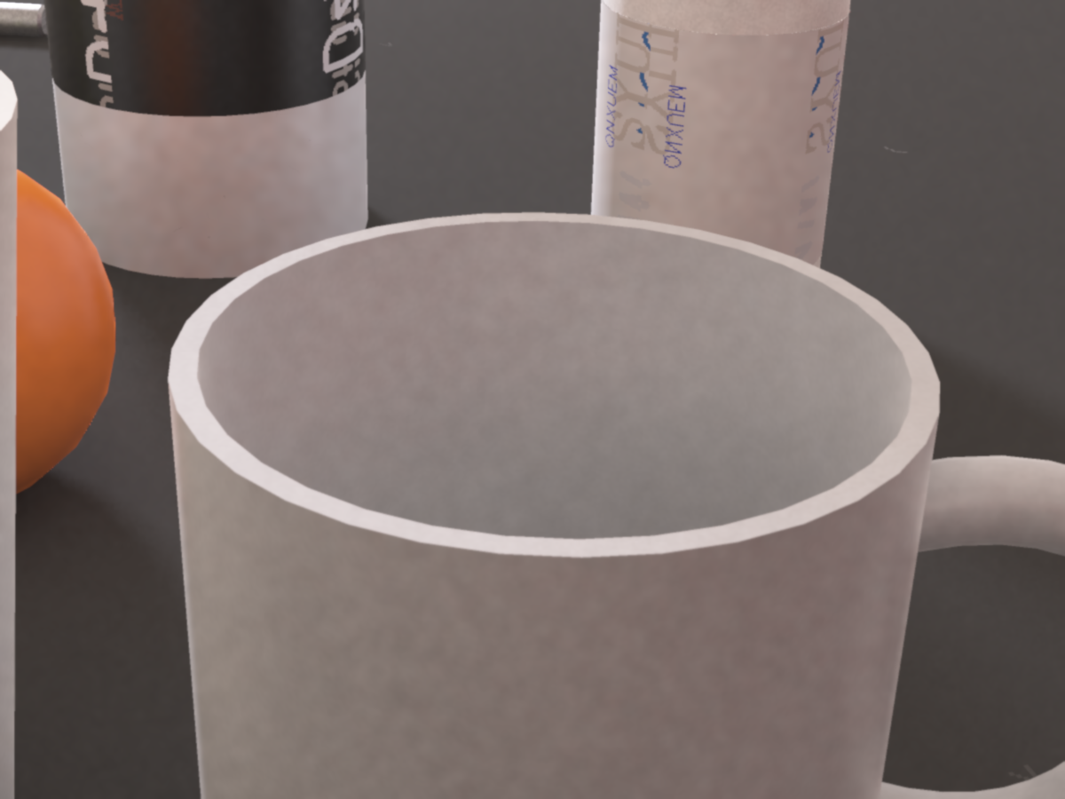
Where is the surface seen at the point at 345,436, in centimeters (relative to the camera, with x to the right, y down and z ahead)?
(-2.5, 0.5, 22.8)

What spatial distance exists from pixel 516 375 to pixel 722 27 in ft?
0.463

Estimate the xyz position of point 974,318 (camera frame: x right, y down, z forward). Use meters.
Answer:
(0.103, -0.019, 0.399)

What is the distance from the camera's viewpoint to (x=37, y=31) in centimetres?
58.0

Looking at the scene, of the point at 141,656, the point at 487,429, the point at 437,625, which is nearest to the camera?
the point at 437,625

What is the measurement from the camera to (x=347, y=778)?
171mm

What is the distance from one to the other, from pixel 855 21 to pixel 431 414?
444 mm

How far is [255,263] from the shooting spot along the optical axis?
0.409 meters

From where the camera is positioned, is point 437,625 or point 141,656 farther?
point 141,656

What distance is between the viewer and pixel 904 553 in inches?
7.00

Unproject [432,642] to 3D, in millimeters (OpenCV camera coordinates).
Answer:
(-9, 23, 159)

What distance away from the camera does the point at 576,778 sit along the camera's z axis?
164 millimetres

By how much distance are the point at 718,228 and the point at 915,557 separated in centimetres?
19.0

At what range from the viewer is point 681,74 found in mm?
355

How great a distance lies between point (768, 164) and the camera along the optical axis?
1.192 feet

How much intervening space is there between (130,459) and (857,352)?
172 millimetres

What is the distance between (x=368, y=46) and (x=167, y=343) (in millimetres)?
238

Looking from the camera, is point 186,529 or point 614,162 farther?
point 614,162

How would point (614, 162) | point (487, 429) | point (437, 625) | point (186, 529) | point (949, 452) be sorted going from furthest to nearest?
1. point (614, 162)
2. point (949, 452)
3. point (487, 429)
4. point (186, 529)
5. point (437, 625)

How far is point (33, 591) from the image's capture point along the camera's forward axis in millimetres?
289

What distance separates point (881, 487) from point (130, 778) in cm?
13.2

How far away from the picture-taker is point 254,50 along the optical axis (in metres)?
0.385

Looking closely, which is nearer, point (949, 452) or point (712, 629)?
point (712, 629)
